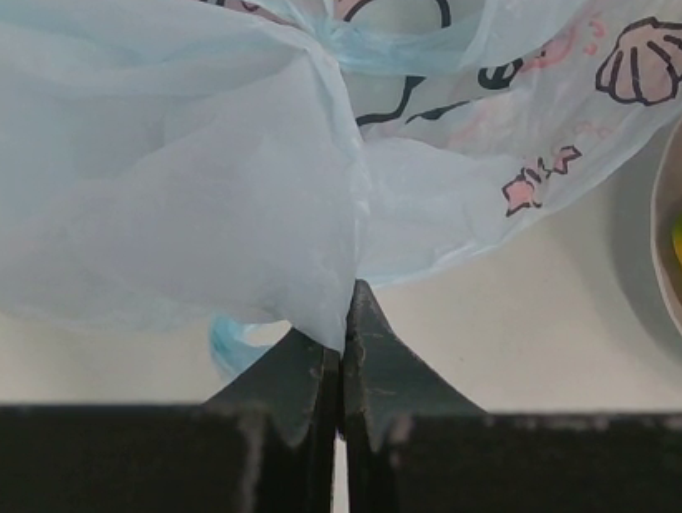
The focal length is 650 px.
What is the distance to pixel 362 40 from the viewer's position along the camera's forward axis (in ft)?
1.051

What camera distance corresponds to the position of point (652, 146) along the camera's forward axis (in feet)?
1.179

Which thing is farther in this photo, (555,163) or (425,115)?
(425,115)

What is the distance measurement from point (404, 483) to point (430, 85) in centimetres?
30.5

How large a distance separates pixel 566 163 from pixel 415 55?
0.304 feet

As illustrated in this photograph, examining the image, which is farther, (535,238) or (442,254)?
(535,238)

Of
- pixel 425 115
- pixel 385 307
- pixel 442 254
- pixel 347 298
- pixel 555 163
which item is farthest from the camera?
pixel 385 307

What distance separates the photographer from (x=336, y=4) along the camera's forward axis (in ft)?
1.037

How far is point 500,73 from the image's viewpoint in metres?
0.298

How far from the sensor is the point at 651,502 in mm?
31

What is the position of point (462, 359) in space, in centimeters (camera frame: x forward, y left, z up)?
(35.8, -6.7, -5.5)

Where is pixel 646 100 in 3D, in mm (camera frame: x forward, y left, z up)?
(279, -136, 70)

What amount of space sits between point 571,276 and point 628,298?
0.035 m

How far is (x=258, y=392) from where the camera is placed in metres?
0.086

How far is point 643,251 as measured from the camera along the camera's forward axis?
1.185ft

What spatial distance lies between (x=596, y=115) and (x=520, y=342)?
13.5cm

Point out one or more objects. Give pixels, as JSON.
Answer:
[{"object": "plastic bag", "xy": [145, 148]}]

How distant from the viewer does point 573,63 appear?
28.7 centimetres
